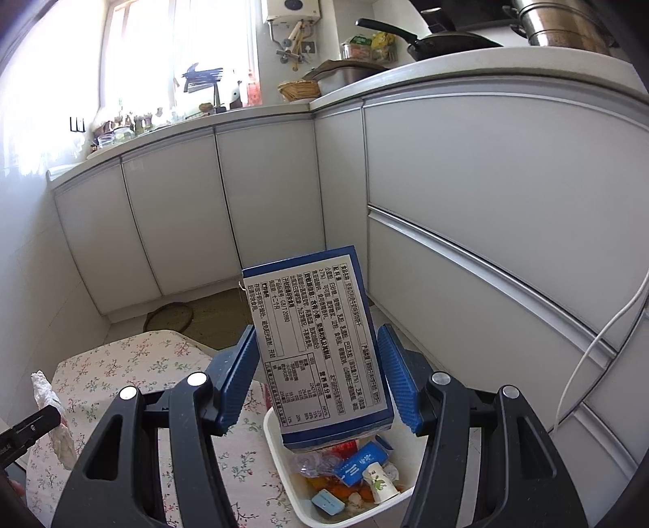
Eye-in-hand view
Operator: How far apart are the surface at (x=510, y=256) and the white rectangular plastic bin @ (x=284, y=459) in real space, point to point?
Robot: 47.7 cm
Operator: what depth is the surface at (x=167, y=270) at
Robot: 95.0 cm
Operator: If you measured straight from the surface at (x=436, y=132) to the white printed label @ (x=321, y=345) with a ruler, what would you get?
Robot: 47.8 cm
Operator: Along the viewing direction, how far away is the white rectangular plastic bin @ (x=284, y=459)?
Robot: 28.4 cm
Operator: Looking at this photo, what's the depth of the surface at (x=436, y=132)?
Robot: 40.0 cm
